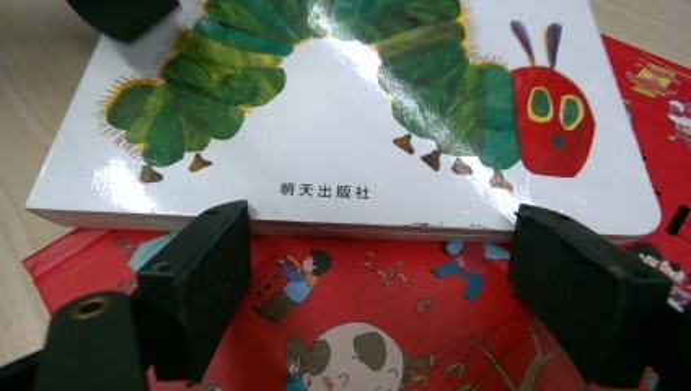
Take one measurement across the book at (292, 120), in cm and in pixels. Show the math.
Real span ≈ 15.7 cm
Edges: (64, 120), (628, 120)
Span in the image = 628 − 64 = 564 px
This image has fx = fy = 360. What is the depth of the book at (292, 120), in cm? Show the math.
Depth = focal length × real span / span in the image = 360 × 15.7 / 564 = 10.0 cm
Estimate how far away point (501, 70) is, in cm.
10.5
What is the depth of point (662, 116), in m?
0.14
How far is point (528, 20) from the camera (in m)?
0.12
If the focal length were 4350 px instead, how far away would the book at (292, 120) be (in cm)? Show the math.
Depth = focal length × real span / span in the image = 4350 × 15.7 / 564 = 121.1 cm
